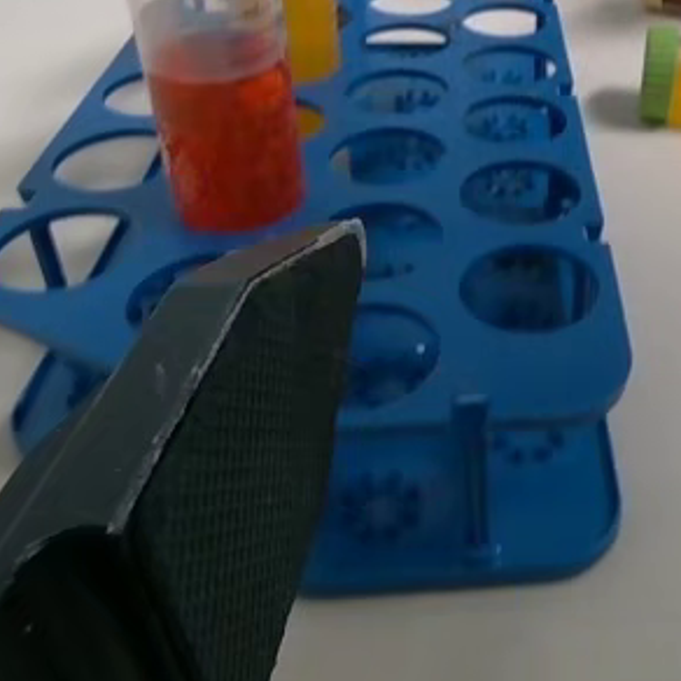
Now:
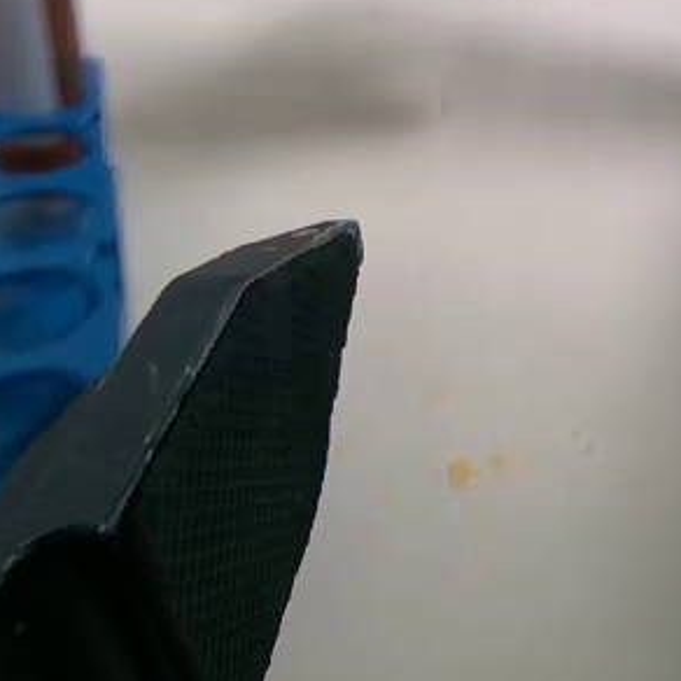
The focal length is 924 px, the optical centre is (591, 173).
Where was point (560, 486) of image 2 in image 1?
out of view
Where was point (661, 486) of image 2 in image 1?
out of view
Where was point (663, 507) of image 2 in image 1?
out of view
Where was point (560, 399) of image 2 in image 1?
out of view
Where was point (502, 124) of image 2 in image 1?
out of view
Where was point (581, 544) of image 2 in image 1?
out of view
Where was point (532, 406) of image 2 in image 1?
out of view
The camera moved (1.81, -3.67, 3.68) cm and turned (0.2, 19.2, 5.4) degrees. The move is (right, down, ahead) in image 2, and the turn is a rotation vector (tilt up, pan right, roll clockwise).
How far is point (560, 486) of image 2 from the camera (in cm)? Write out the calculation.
In image 1: out of view, so can't triangulate
Depth ≈ 22.7 cm
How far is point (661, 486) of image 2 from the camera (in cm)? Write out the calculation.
In image 1: out of view, so can't triangulate
Depth ≈ 23.2 cm
